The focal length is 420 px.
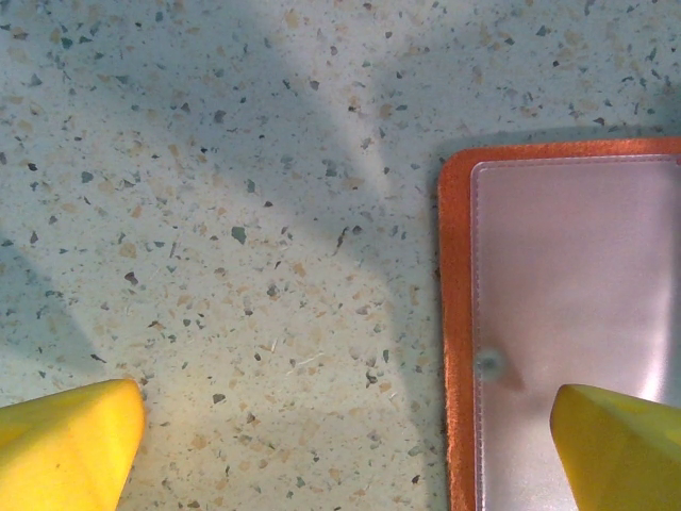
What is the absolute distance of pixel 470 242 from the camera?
0.102 metres

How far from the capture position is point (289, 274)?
0.101 metres

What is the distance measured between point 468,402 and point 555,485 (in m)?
0.032

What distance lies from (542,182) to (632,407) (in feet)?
0.176

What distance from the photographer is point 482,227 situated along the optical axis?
102 millimetres

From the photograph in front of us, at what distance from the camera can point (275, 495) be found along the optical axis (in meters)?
0.101

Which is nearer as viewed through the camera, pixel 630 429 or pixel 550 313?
pixel 630 429

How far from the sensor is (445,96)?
10.2cm

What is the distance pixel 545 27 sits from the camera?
10.3 centimetres

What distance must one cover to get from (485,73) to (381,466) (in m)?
0.101

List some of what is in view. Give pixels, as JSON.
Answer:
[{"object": "clear pocket", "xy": [575, 277]}]

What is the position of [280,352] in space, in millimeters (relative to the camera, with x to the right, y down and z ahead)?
(-15, 24, 101)

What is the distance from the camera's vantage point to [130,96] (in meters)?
0.099

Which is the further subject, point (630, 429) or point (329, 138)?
point (329, 138)

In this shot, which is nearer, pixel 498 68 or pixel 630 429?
pixel 630 429

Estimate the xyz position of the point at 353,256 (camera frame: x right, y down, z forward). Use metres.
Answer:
(0.003, 0.000, 0.101)

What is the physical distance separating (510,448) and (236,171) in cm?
9.6

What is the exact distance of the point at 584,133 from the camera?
10.3cm
